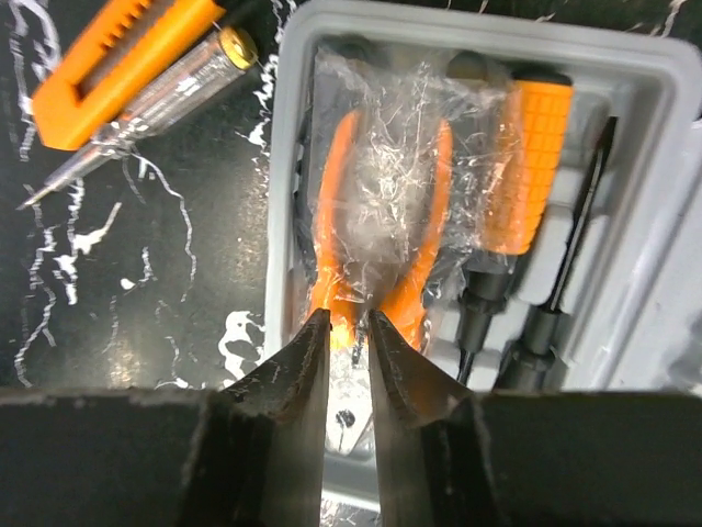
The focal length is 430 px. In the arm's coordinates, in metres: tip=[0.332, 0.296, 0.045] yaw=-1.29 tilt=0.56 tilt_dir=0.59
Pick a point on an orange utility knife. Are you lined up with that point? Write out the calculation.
Orange utility knife: pixel (135, 38)
Going straight down, the gripper lands at: (351, 322)
Gap right in the picture: about -0.078 m
Gap up in the picture: about 0.094 m
Picture right, in the arm's axes = (cos(yaw), sin(yaw)) = (cos(-1.29), sin(-1.29)) = (0.277, -0.961)
Picture up, in the arm's axes = (-sin(yaw), cos(yaw)) = (0.961, 0.277)
Move = gap right * picture right + gap up * picture up = -0.078 * (0.277, -0.961) + 0.094 * (0.961, 0.277) = (0.069, 0.101) m
New position = tip + move = (0.332, 0.296) + (0.069, 0.101) = (0.401, 0.397) m
Distance to move = sqrt(0.069^2 + 0.101^2) = 0.122 m
Lined up (within 0.02 m)? 0.122 >= 0.02, so no
